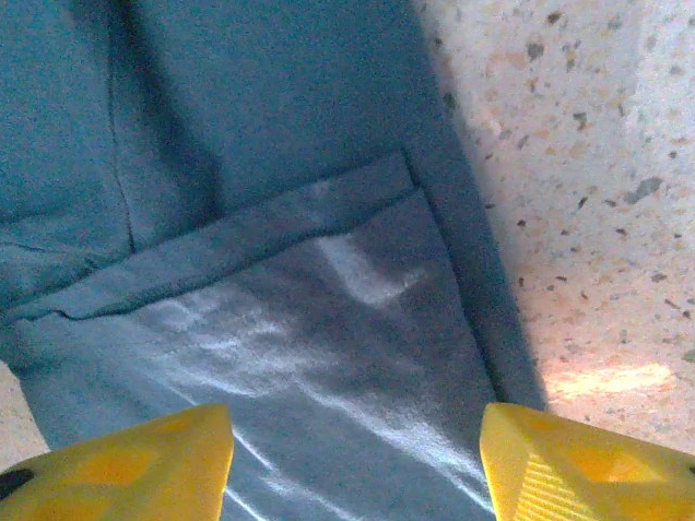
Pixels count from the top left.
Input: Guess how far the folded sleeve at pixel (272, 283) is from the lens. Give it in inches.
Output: 5.0in.
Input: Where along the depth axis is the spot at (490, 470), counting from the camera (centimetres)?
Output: 8.7cm.
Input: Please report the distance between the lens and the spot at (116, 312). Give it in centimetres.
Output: 15.8cm.
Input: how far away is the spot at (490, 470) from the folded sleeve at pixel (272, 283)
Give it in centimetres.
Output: 7.4cm.
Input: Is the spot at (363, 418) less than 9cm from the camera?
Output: No.
